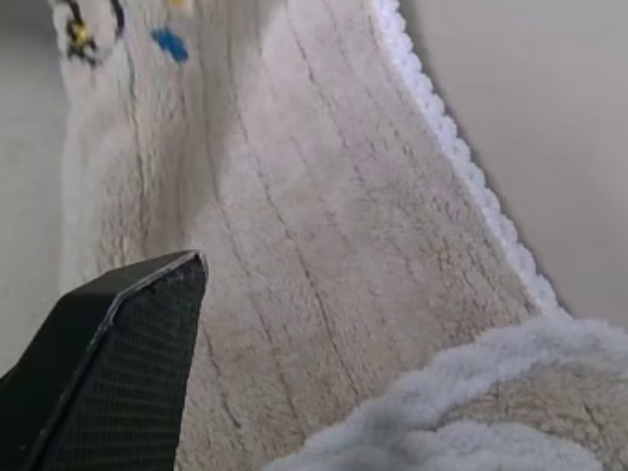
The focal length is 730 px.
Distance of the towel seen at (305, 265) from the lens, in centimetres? Its depth is about 16.5 cm.
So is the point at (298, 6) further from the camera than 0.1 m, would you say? yes
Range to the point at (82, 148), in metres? About 0.178 m from the camera.
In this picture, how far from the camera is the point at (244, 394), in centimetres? Maybe 14.4 cm.
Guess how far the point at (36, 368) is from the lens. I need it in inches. Depth: 2.7 in.
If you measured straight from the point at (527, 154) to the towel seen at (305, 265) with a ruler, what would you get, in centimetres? It comes to 7.1 cm.
